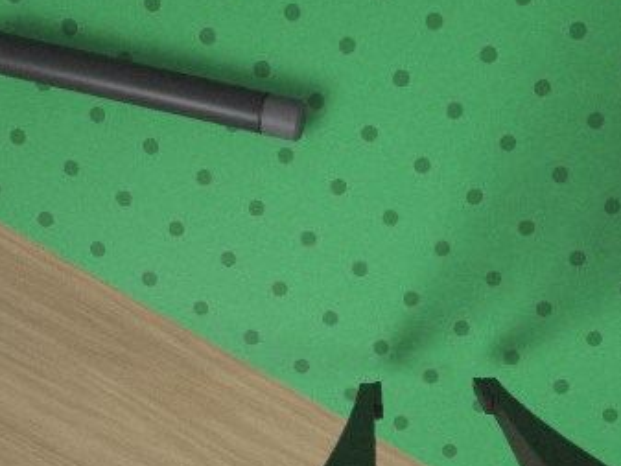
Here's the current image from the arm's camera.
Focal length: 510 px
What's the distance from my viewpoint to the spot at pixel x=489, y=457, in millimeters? 168 millimeters
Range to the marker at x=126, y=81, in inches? 6.2 inches
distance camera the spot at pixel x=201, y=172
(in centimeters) 17.0 centimeters
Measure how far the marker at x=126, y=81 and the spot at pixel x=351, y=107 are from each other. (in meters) 0.067 meters
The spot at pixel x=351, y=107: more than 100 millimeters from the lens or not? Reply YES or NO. YES
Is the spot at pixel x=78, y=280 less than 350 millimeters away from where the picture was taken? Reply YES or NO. YES
